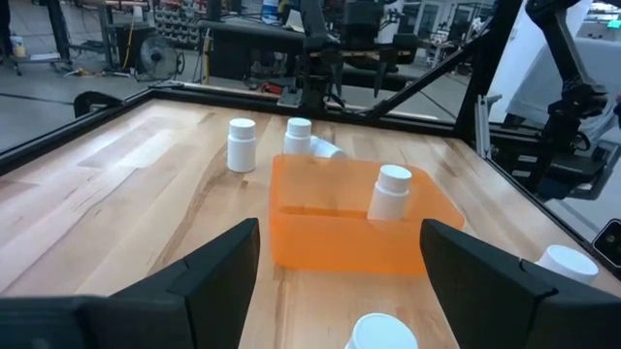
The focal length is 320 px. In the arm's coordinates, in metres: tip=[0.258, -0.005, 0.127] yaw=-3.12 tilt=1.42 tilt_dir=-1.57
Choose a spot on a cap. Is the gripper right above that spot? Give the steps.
Cap: at (380, 333)
Going straight down, the gripper lands: below the picture
Gap right in the picture ≈ 0.040 m
Gap up in the picture ≈ 0.023 m
Picture right, in the arm's axes = (cos(yaw), sin(yaw)) = (cos(-3.12), sin(-3.12)) = (-1.000, -0.022)
Picture up, in the arm's axes = (-sin(yaw), cos(yaw)) = (0.022, -1.000)
Move = gap right × picture right + gap up × picture up = 0.040 × (-1.000, -0.022) + 0.023 × (0.022, -1.000) = (-0.039, -0.024) m
Goal = tip + move = (0.258, -0.005) + (-0.039, -0.024) = (0.219, -0.029) m
Length of the move = √((-0.039)² + (-0.024)²) = 0.046 m
Lined up (within 0.02 m)? 0.046 ≥ 0.02, so no
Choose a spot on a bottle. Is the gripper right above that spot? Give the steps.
Bottle: at (243, 141)
Going straight down, the gripper lands: below the picture
Gap right in the picture ≈ -0.092 m
Gap up in the picture ≈ 0.312 m
Picture right, in the arm's axes = (cos(yaw), sin(yaw)) = (cos(-3.12), sin(-3.12)) = (-1.000, -0.022)
Picture up, in the arm's axes = (-sin(yaw), cos(yaw)) = (0.022, -1.000)
Move = gap right × picture right + gap up × picture up = -0.092 × (-1.000, -0.022) + 0.312 × (0.022, -1.000) = (0.099, -0.310) m
Goal = tip + move = (0.258, -0.005) + (0.099, -0.310) = (0.357, -0.315) m
Length of the move = √(0.099² + (-0.310)²) = 0.325 m
Lined up (within 0.02 m)? 0.325 ≥ 0.02, so no
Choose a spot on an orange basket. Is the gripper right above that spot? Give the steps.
Orange basket: at (326, 238)
Going straight down, the gripper lands: below the picture
Gap right in the picture ≈ 0.018 m
Gap up in the picture ≈ 0.135 m
Picture right, in the arm's axes = (cos(yaw), sin(yaw)) = (cos(-3.12), sin(-3.12)) = (-1.000, -0.022)
Picture up, in the arm's axes = (-sin(yaw), cos(yaw)) = (0.022, -1.000)
Move = gap right × picture right + gap up × picture up = 0.018 × (-1.000, -0.022) + 0.135 × (0.022, -1.000) = (-0.015, -0.135) m
Goal = tip + move = (0.258, -0.005) + (-0.015, -0.135) = (0.243, -0.140) m
Length of the move = √((-0.015)² + (-0.135)²) = 0.136 m
Lined up (within 0.02 m)? 0.136 ≥ 0.02, so no
